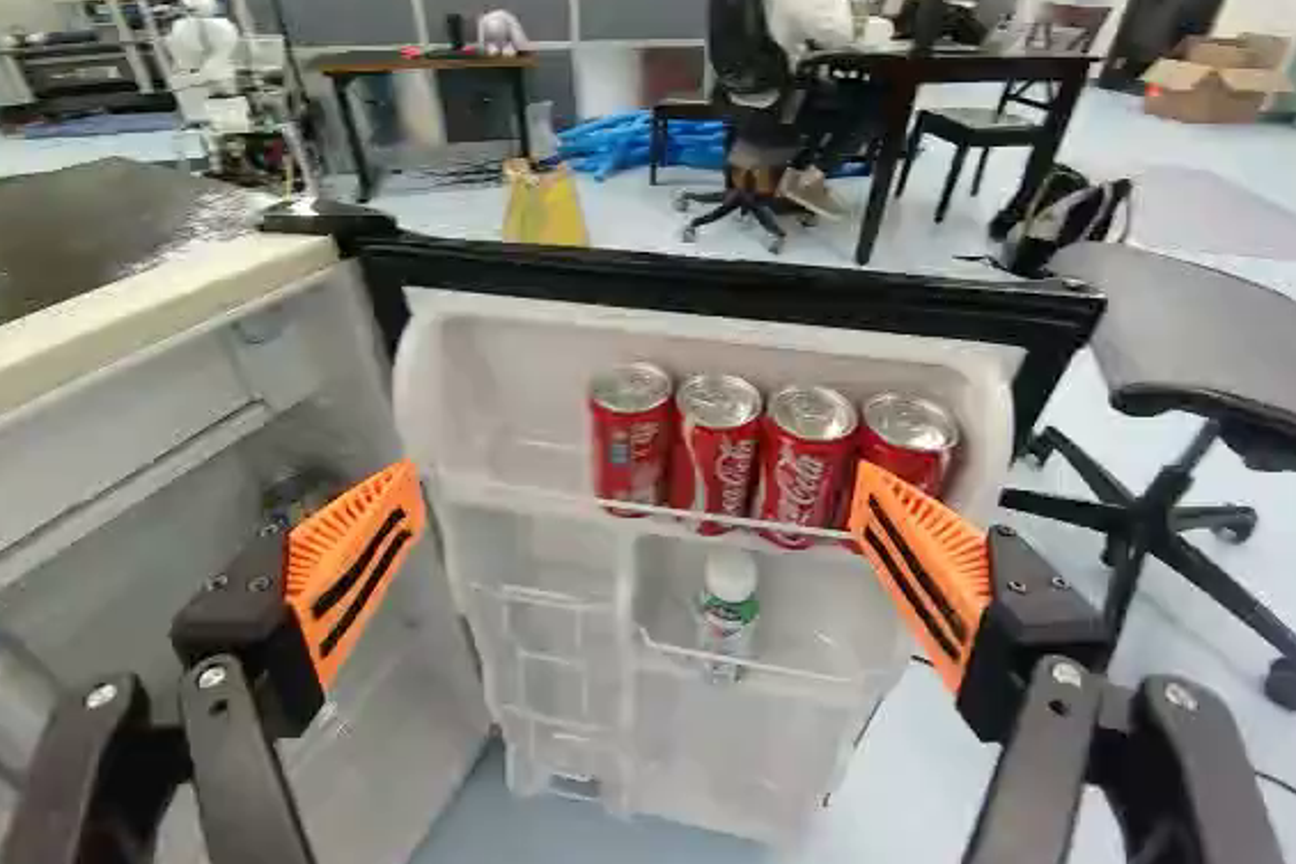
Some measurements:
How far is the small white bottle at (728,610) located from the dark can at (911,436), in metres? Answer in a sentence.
The dark can at (911,436) lies at a distance from the small white bottle at (728,610) of about 0.213 m.

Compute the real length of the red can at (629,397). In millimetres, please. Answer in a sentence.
The maximum extent of the red can at (629,397) is roughly 93 mm.

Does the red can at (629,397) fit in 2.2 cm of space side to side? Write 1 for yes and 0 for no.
0

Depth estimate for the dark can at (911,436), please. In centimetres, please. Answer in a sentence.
From the lens, the dark can at (911,436) is about 32.0 cm away.

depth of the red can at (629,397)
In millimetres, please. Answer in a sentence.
From where the picture was taken, the red can at (629,397) is about 351 mm away.

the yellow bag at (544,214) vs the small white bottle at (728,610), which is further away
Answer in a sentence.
Between the yellow bag at (544,214) and the small white bottle at (728,610), the one lying at greater depth is the yellow bag.

